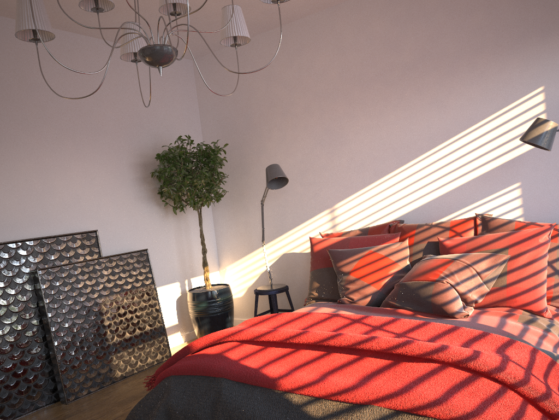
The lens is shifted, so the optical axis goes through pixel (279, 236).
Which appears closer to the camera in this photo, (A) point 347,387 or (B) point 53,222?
(A) point 347,387

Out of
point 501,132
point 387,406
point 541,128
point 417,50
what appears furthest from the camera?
point 417,50

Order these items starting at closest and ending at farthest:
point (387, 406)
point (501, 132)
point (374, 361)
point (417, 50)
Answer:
1. point (387, 406)
2. point (374, 361)
3. point (501, 132)
4. point (417, 50)

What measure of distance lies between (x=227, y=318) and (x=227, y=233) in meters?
1.03

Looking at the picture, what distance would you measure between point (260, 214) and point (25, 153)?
218 cm

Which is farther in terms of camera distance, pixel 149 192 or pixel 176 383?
pixel 149 192

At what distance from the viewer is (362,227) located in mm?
4292

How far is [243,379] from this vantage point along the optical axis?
90.5 inches

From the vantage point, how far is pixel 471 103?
3.64 m

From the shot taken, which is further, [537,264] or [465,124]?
[465,124]

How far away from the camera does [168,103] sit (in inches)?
193

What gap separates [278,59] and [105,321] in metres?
2.82

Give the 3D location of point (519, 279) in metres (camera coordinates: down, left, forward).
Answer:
(0.25, -1.43, 2.88)

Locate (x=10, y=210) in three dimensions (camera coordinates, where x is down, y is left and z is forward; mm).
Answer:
(-196, 1999, 3594)

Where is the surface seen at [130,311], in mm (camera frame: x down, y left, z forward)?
(643, 1272, 4132)

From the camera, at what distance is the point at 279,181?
4.12 m

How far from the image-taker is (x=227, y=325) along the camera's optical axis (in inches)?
181

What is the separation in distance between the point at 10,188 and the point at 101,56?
148 centimetres

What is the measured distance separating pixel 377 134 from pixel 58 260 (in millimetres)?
2783

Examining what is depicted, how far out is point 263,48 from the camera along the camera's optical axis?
4.66 metres

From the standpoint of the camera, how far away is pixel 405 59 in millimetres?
3884

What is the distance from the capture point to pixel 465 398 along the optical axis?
5.81 feet

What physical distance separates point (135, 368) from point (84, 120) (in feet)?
7.07
